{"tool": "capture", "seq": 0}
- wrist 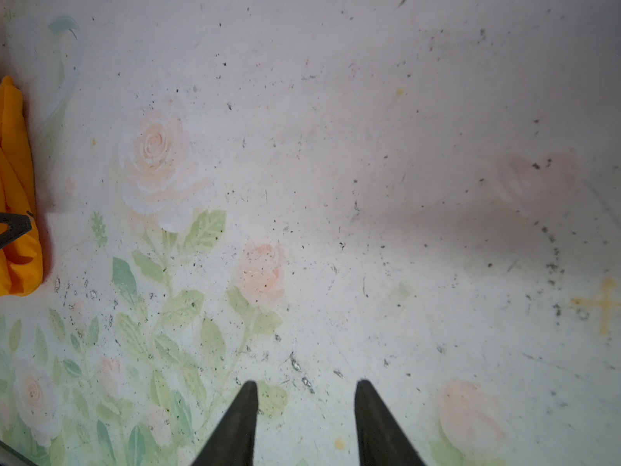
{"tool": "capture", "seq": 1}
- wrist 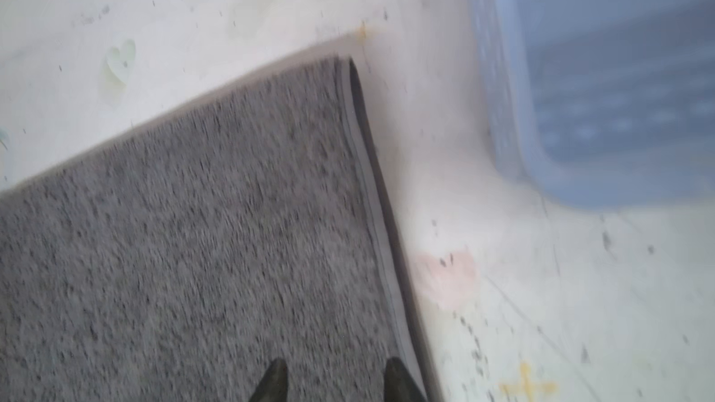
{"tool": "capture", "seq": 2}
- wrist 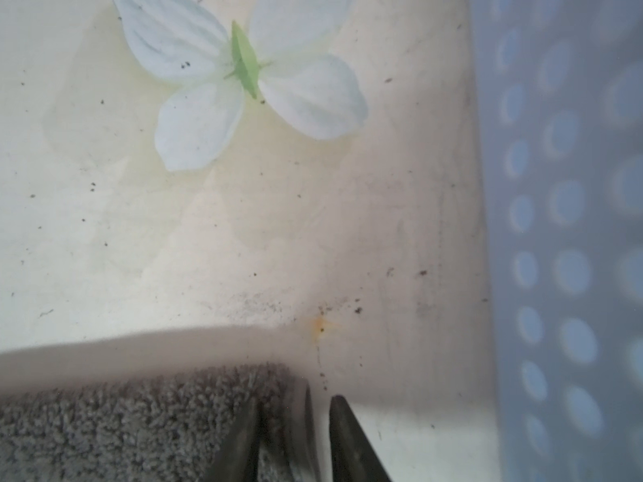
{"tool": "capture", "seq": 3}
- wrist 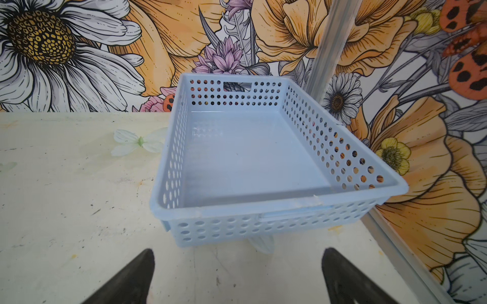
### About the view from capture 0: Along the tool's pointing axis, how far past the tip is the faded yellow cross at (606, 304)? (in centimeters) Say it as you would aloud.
Four centimetres.

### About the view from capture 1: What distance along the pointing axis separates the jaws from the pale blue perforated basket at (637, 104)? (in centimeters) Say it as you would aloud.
Nine centimetres.

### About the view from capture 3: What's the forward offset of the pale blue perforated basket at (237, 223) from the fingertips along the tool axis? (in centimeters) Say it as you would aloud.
Six centimetres.

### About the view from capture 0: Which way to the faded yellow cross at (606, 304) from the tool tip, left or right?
Right.

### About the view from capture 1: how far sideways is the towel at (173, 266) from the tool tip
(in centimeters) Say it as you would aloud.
Twelve centimetres to the left.

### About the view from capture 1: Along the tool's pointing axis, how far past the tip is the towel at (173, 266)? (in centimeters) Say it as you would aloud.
Twelve centimetres.

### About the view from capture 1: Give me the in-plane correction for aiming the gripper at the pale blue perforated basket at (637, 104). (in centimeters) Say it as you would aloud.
Fifteen centimetres to the right, six centimetres up.

